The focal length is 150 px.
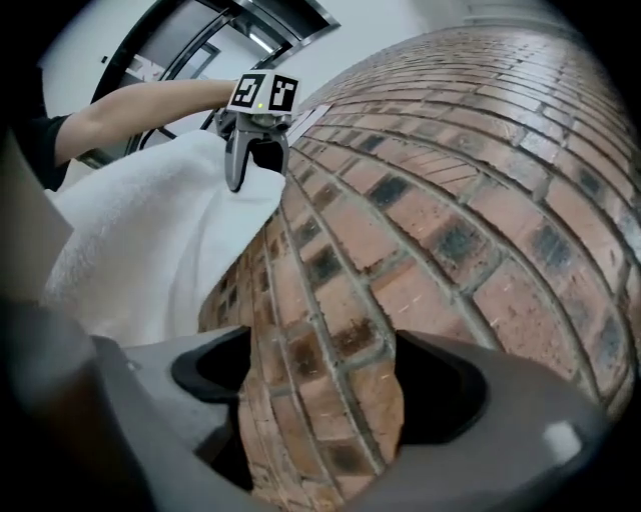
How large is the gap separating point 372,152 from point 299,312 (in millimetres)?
260

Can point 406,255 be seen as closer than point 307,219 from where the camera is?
Yes

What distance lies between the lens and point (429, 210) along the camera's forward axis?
0.123m

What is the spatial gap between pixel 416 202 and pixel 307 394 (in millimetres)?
228

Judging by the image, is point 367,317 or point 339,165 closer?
point 367,317

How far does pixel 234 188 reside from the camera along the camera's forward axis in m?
0.207

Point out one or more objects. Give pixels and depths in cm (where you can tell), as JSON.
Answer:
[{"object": "brick wall", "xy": [452, 199], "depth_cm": 11.1}, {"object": "cloth", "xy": [150, 239]}]

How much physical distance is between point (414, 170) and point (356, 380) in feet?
0.744

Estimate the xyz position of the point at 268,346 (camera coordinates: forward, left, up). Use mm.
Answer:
(185, 73, -126)

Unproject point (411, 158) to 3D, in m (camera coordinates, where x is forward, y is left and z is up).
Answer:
(0.157, -0.114, 0.124)

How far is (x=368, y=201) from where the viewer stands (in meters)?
0.176

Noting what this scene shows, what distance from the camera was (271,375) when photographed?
0.530 ft

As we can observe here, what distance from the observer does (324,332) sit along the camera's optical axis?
144 millimetres

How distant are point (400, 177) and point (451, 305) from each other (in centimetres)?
14.8

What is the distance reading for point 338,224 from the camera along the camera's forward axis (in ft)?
0.631

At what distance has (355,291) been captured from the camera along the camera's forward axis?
0.467 ft

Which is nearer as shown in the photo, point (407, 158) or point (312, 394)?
point (312, 394)

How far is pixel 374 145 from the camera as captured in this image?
213 millimetres
